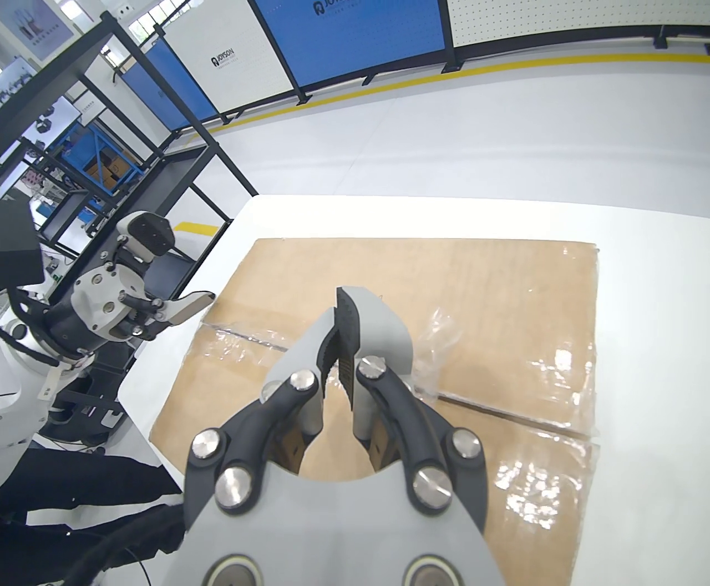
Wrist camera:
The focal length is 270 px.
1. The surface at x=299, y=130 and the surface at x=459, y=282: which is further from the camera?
The surface at x=299, y=130.
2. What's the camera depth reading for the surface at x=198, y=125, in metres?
0.738 m.
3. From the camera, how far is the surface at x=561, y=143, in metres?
1.156 m.
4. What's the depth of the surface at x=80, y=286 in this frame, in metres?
0.252 m.
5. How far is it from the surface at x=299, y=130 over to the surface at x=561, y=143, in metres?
2.012 m.
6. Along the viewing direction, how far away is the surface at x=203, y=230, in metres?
2.118 m.
